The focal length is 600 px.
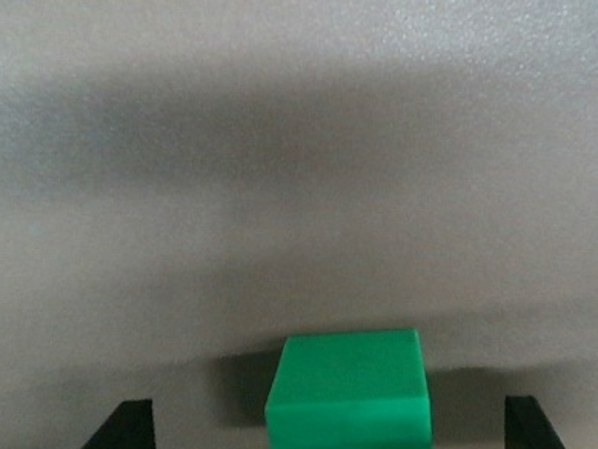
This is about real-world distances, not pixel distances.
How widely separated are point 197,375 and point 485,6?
11.9 cm

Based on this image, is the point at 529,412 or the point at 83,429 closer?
the point at 529,412

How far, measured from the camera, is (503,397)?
0.512ft

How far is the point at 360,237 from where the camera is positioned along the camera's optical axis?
0.488 ft

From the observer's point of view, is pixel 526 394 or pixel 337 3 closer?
pixel 337 3

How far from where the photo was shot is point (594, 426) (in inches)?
6.11

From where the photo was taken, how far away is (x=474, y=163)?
0.14 metres

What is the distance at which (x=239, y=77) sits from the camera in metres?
0.14

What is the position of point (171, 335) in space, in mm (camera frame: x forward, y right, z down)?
(162, -33, 29)

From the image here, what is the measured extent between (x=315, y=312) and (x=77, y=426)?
7.4cm

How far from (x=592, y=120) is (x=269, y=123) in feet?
0.26

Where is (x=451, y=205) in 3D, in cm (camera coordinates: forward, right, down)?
(14.4, 3.8, -0.5)

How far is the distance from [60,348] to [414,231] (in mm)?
98

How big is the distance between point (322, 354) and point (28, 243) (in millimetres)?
80

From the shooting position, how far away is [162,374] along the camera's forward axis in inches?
6.52

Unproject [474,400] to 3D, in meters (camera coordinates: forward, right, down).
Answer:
(0.157, 0.047, 0.047)

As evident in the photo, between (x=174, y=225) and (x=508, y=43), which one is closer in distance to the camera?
(x=508, y=43)

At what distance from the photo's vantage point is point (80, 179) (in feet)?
0.50

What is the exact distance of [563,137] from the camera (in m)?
0.14

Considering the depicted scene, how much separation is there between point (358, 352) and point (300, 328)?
1.9 cm

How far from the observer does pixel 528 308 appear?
0.488ft
